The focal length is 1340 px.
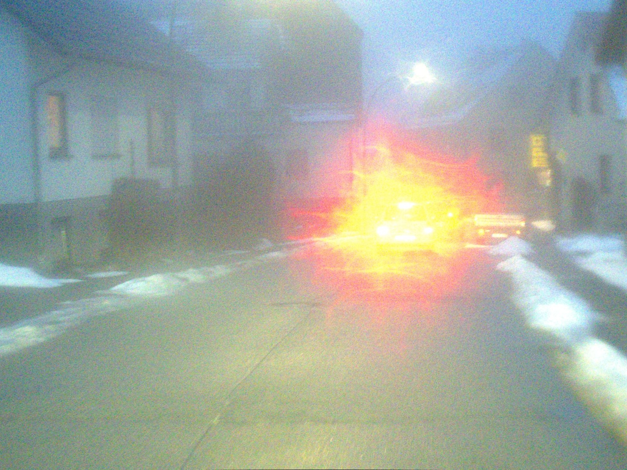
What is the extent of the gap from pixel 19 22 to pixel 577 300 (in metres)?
12.8

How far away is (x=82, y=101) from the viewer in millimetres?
26971

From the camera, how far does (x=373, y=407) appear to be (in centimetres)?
1005

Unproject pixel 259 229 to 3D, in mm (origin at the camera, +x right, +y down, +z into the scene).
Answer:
(-1453, -148, 36193)

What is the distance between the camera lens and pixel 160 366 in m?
12.3

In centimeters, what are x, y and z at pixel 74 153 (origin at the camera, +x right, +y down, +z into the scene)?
(-461, -157, 2589)

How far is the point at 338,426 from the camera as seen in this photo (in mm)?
9180

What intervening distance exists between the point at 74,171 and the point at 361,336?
12730mm

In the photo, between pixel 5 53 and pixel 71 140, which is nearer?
pixel 5 53

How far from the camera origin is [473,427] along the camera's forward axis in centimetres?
927

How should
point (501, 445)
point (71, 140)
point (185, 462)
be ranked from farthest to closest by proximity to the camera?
1. point (71, 140)
2. point (501, 445)
3. point (185, 462)

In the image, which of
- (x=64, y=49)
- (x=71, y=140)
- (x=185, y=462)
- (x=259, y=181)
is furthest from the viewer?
(x=259, y=181)

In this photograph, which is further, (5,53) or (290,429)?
(5,53)

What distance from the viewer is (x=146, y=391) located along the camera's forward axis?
1071cm

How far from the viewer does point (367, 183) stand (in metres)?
56.0

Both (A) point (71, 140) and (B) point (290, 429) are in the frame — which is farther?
(A) point (71, 140)

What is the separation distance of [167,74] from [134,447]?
25481 millimetres

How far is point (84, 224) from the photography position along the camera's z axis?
27.1 metres

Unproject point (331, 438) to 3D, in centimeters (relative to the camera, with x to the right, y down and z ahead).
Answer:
(11, 131, 868)

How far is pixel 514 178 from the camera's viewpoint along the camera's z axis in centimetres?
6791

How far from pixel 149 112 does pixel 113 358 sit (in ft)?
63.5

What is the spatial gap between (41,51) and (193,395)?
1565 centimetres

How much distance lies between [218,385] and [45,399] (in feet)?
4.82
